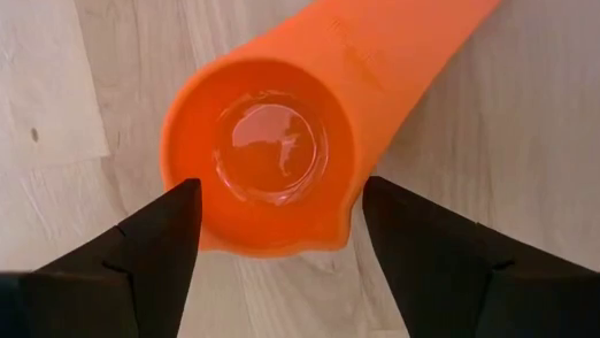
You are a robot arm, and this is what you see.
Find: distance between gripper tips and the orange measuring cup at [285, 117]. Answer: roughly 2.9 cm
